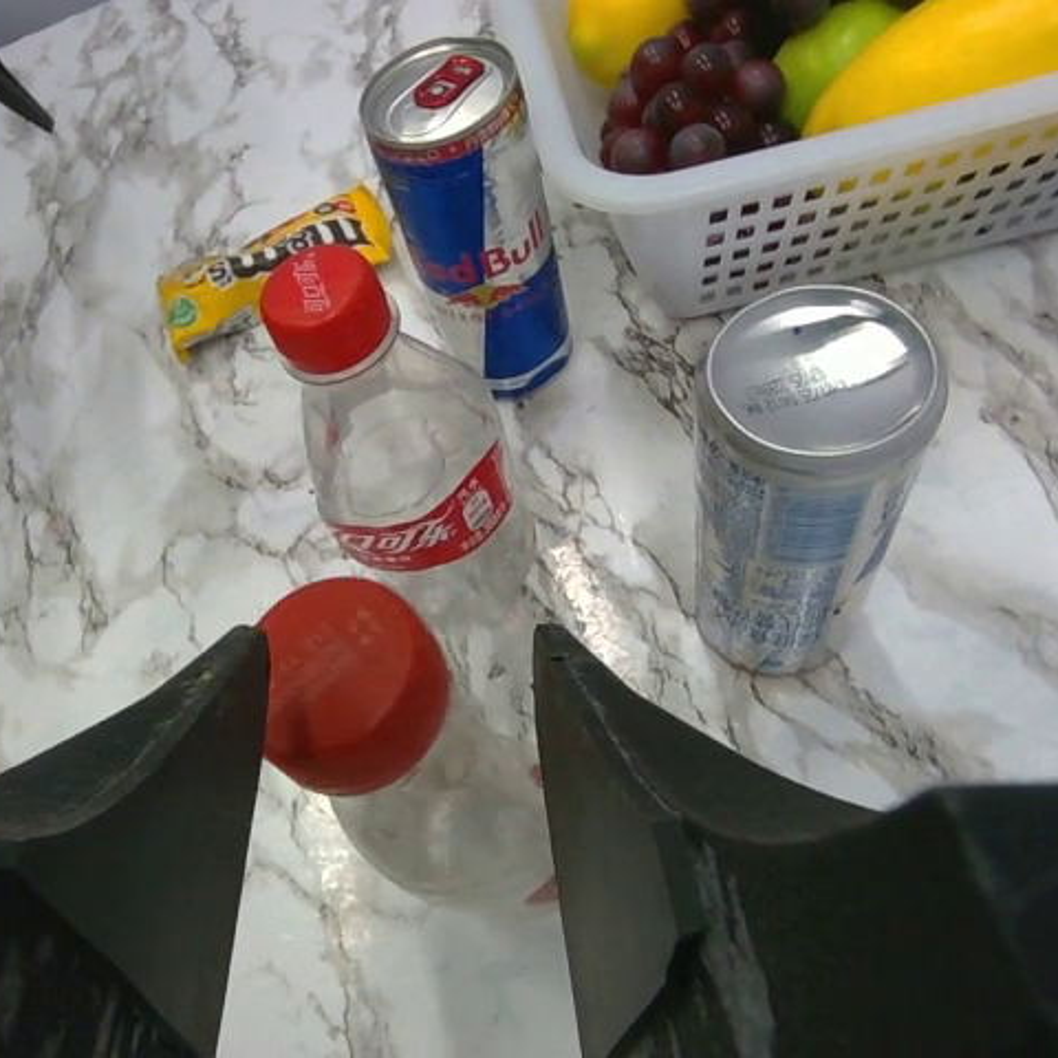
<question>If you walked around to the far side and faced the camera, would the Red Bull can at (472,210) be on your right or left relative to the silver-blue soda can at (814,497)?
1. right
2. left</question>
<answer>1</answer>
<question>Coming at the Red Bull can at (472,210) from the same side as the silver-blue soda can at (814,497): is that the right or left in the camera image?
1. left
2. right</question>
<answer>2</answer>
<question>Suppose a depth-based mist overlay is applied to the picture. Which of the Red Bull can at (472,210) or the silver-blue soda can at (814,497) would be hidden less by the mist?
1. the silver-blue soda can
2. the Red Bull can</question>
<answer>1</answer>
